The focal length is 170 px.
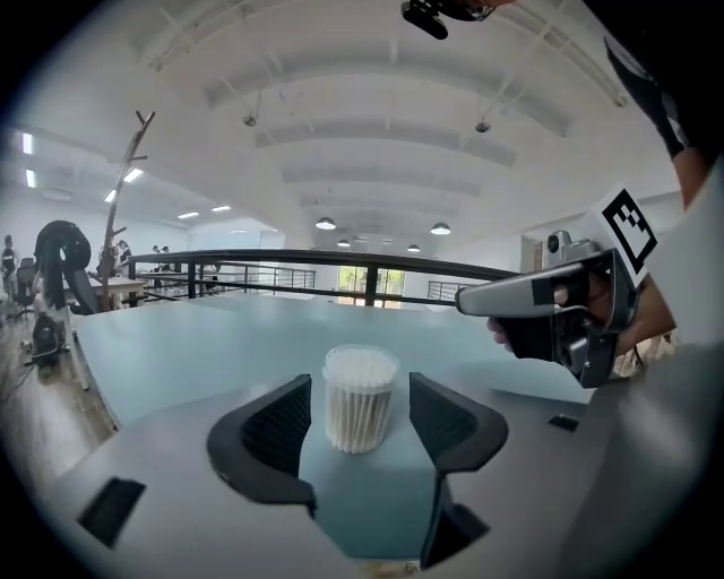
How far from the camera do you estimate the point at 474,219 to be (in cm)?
423.5

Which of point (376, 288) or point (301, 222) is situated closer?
point (376, 288)

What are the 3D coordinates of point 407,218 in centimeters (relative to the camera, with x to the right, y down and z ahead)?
(160.2, -253.5, 557.2)

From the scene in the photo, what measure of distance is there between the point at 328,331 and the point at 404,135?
392.1 centimetres

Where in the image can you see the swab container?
(359, 397)

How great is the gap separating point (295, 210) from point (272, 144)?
2374mm

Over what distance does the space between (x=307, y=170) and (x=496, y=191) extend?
4795mm

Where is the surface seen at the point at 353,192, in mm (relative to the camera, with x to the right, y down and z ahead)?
(-237, -2891, 4584)

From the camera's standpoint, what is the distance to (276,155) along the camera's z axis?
3.189 m

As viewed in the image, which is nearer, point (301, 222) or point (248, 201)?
point (248, 201)

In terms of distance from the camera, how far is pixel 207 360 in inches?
8.40

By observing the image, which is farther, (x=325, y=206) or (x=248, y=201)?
(x=325, y=206)

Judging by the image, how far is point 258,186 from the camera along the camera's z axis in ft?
10.867

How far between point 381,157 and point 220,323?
4331 millimetres

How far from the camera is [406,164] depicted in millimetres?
3363

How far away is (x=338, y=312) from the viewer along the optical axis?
680 mm

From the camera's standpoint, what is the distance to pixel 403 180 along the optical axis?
389.5 cm

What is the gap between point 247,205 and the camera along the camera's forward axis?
320.9cm
